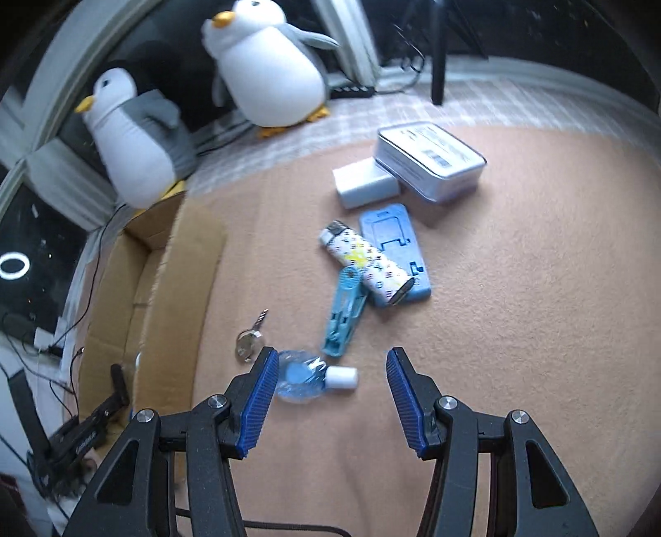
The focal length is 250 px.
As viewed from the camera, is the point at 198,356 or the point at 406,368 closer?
the point at 406,368

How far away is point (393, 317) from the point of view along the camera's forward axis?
160 millimetres

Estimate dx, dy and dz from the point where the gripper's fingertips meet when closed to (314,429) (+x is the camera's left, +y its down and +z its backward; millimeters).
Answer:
(13, 57, -19)

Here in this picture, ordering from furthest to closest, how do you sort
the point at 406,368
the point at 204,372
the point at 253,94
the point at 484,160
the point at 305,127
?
the point at 305,127 → the point at 253,94 → the point at 204,372 → the point at 484,160 → the point at 406,368

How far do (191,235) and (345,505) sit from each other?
9.28 inches

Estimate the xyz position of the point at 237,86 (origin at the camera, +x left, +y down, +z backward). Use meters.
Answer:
(0.117, -0.248, -0.228)

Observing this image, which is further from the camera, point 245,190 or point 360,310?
point 245,190

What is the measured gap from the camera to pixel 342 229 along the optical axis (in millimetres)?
185

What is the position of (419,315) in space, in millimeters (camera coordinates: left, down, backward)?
(-56, 18, -156)

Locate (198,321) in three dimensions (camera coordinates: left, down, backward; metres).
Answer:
(0.116, 0.030, -0.200)

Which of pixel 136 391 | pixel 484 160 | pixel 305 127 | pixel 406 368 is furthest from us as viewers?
pixel 305 127

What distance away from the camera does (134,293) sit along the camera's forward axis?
0.264m

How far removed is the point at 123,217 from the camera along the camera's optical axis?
1.416 feet

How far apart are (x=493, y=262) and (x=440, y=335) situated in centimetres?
6.4

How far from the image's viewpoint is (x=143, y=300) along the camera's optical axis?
0.254 meters

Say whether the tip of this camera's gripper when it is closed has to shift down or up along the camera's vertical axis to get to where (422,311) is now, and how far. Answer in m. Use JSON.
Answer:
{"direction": "up", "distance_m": 0.021}

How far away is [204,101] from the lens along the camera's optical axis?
33.0cm

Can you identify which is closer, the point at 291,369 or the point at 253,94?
the point at 291,369

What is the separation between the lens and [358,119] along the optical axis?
26.1cm

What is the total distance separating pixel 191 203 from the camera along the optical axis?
0.620ft

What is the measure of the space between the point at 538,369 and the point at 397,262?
0.398 feet

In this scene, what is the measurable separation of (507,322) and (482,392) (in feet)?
0.153

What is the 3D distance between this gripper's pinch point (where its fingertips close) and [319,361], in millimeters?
27

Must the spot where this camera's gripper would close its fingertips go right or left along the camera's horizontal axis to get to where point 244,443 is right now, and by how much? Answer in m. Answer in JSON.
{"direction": "left", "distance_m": 0.028}

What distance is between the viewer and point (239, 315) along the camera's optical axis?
0.201 m

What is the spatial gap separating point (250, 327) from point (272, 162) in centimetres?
19.9

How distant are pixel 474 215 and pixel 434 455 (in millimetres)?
169
